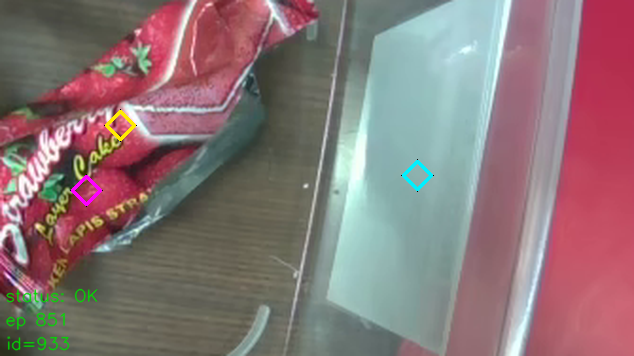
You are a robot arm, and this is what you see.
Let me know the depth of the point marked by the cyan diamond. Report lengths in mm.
Roughly 154mm.
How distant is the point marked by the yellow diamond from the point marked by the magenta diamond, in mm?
Looks like 20mm.
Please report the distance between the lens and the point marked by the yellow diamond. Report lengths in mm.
I'd estimate 159mm.
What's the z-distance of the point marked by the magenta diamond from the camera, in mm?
160mm, roughly.
